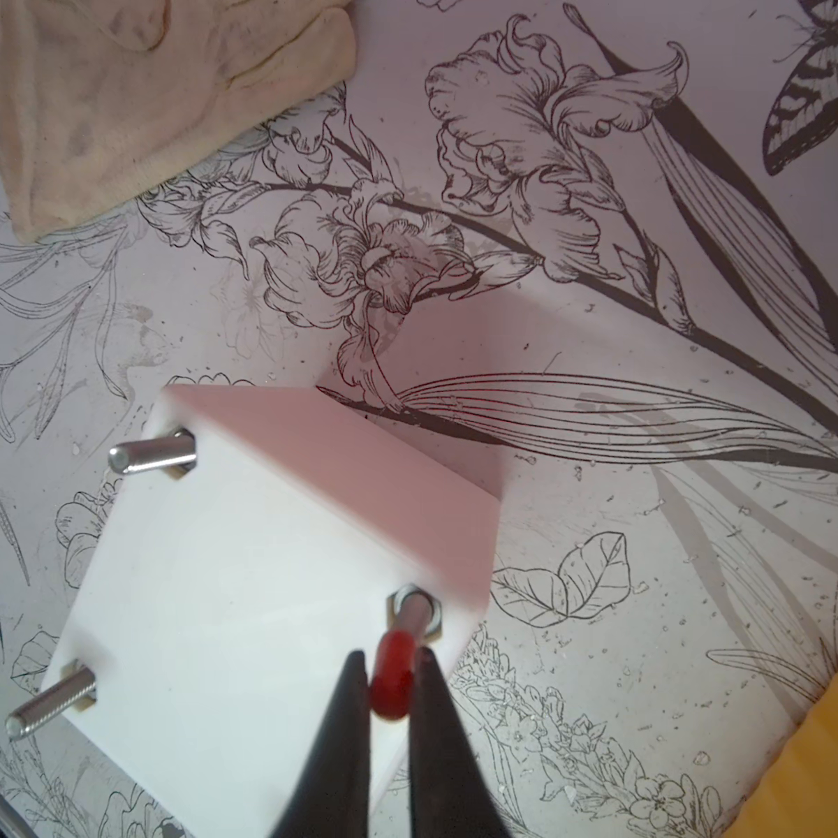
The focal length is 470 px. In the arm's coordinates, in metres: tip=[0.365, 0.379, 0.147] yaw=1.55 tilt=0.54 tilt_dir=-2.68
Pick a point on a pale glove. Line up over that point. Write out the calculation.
Pale glove: at (103, 117)
Going straight down, the gripper lands at: (406, 646)
Error right in the image ≈ -0.200 m
Error up in the image ≈ 0.205 m
Image right, in the arm's axes = (cos(yaw), sin(yaw)) = (cos(1.55), sin(1.55)) = (0.021, 1.000)
Image up, in the arm's axes = (-sin(yaw), cos(yaw)) = (-1.000, 0.021)
Move = error right × image right + error up × image up = -0.200 × (0.021, 1.000) + 0.205 × (-1.000, 0.021) = (-0.209, -0.196) m
Goal = tip + move = (0.365, 0.379) + (-0.209, -0.196) = (0.156, 0.183) m
Distance to move = √((-0.209)² + (-0.196)²) = 0.287 m
Lined up already (within 0.02 m)? 0.287 ≥ 0.02, so no
